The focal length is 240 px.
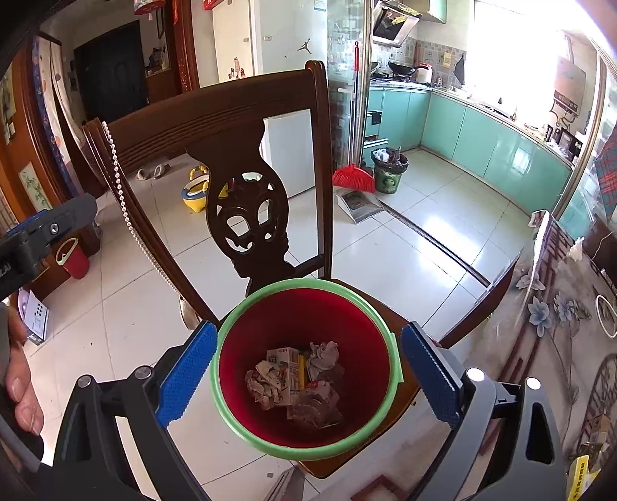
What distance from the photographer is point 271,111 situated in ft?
1.162

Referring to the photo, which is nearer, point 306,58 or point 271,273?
point 271,273

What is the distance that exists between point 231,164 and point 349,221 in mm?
1178

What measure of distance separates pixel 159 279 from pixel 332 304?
1.232m

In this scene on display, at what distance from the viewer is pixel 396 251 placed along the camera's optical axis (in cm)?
129.9

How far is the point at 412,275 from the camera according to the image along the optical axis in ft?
3.876

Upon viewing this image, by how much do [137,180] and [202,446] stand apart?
2604mm

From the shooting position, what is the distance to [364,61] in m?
1.027

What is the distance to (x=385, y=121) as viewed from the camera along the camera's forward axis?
179.2 cm

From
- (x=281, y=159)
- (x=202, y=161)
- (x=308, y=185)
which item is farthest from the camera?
(x=308, y=185)

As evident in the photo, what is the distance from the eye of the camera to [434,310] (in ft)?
3.389

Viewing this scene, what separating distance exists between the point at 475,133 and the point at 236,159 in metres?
2.492

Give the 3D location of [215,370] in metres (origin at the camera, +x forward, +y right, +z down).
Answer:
(0.258, -0.118, 0.151)

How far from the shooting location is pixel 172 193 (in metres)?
1.801

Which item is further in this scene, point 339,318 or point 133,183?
point 133,183

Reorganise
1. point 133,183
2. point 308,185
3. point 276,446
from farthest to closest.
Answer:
1. point 133,183
2. point 308,185
3. point 276,446

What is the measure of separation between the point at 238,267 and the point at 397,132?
2163 mm

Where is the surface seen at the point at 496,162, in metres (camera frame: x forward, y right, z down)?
(1.707, 1.872, -0.904)

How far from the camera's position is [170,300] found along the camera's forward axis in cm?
109.3

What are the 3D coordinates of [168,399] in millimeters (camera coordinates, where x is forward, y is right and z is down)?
(59, -47, 50)

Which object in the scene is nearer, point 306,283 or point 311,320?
point 306,283

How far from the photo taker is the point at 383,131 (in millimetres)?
1863

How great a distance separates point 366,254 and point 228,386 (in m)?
1.110
